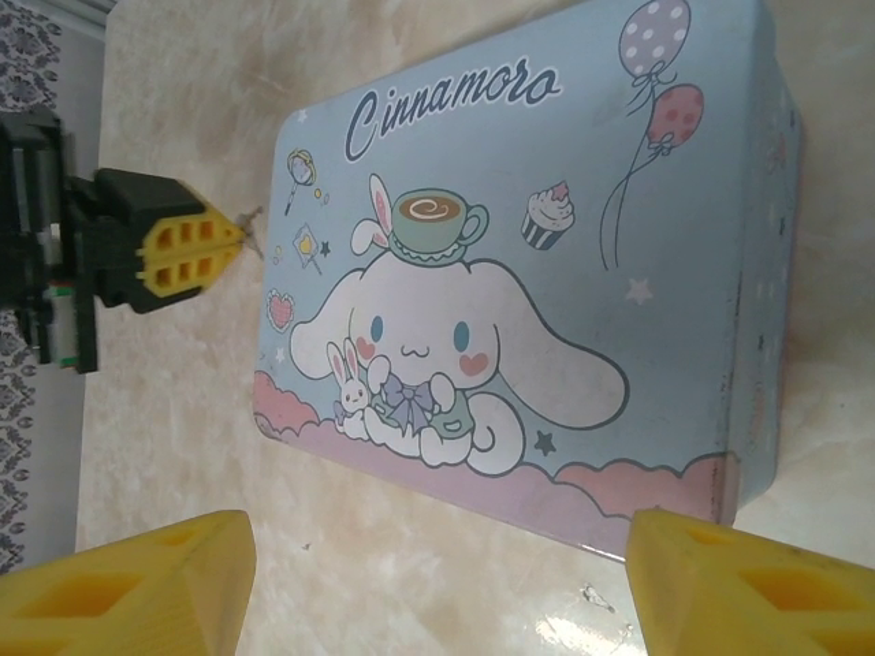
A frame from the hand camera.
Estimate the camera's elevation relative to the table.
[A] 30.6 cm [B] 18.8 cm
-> [B]
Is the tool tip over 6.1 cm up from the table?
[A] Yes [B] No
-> [A]
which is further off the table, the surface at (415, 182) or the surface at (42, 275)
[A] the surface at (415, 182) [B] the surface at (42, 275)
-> [B]
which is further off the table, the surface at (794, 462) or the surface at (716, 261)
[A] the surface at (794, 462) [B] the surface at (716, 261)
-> [B]
